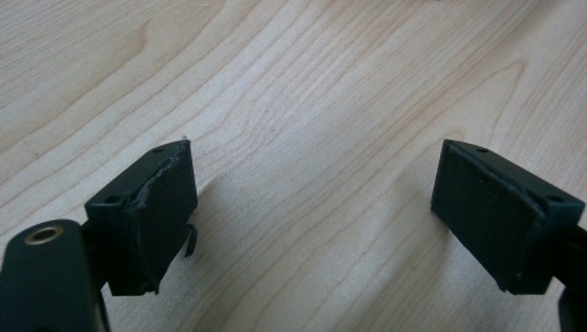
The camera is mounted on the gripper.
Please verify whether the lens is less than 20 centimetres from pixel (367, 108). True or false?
True.
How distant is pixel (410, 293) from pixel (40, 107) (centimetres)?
14.9 centimetres.
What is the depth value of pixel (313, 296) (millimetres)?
89 millimetres.
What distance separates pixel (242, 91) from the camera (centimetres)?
11.9 centimetres.
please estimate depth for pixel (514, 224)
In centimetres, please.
6.4 centimetres.
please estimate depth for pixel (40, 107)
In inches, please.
4.6 inches.
